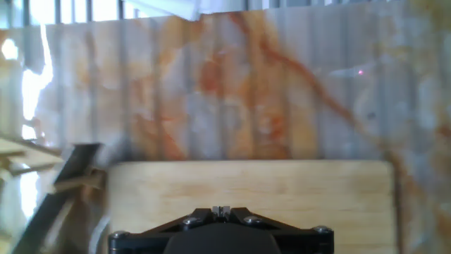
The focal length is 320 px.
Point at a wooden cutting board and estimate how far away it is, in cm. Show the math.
Location: (331, 193)
Endpoints: (110, 207), (393, 207)
Apparent size = 393 − 110 = 283 px
True size ≈ 33.3 cm
Depth = focal length × true size / apparent size = 320 × 33.3 / 283 = 37.7 cm
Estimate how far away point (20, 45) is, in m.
0.400
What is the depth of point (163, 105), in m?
0.398
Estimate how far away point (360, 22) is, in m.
0.405
